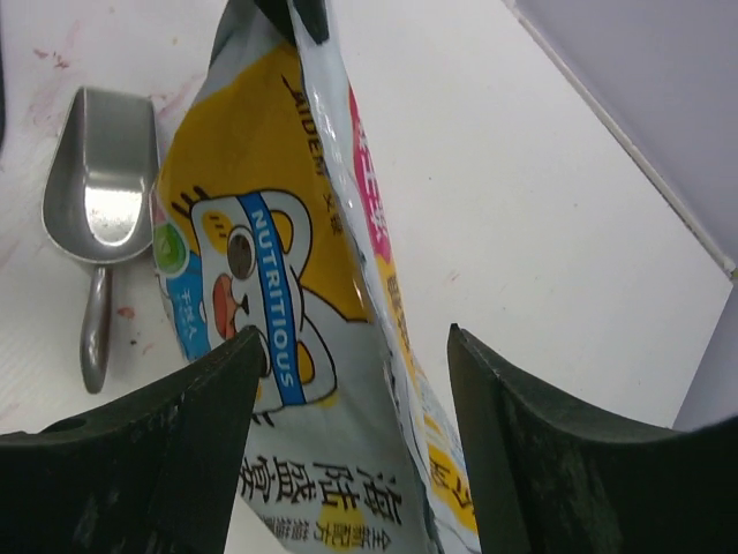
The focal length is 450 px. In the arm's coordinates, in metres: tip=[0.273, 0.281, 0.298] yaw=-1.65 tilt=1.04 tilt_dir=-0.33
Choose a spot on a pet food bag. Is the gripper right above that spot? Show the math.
Pet food bag: at (272, 237)
Where the gripper would land: (317, 338)
Error right in the image ≈ -0.018 m
Error up in the image ≈ 0.044 m
Image right, in the arm's axes = (cos(yaw), sin(yaw)) = (cos(-1.65), sin(-1.65)) = (-0.079, -0.997)
Image up, in the arm's axes = (-sin(yaw), cos(yaw)) = (0.997, -0.079)
Move = error right × image right + error up × image up = -0.018 × (-0.079, -0.997) + 0.044 × (0.997, -0.079) = (0.045, 0.014) m
Goal = tip + move = (0.273, 0.281) + (0.045, 0.014) = (0.318, 0.295) m
Distance to move = √(0.045² + 0.014²) = 0.047 m
Lined up (within 0.02 m)? 0.047 ≥ 0.02, so no
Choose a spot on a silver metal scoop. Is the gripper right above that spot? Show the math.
Silver metal scoop: at (104, 172)
Where the gripper would land: (317, 338)
Error right in the image ≈ -0.118 m
Error up in the image ≈ 0.133 m
Image right, in the arm's axes = (cos(yaw), sin(yaw)) = (cos(-1.65), sin(-1.65)) = (-0.079, -0.997)
Image up, in the arm's axes = (-sin(yaw), cos(yaw)) = (0.997, -0.079)
Move = error right × image right + error up × image up = -0.118 × (-0.079, -0.997) + 0.133 × (0.997, -0.079) = (0.142, 0.107) m
Goal = tip + move = (0.273, 0.281) + (0.142, 0.107) = (0.415, 0.388) m
Distance to move = √(0.142² + 0.107²) = 0.178 m
Lined up (within 0.02 m)? 0.178 ≥ 0.02, so no
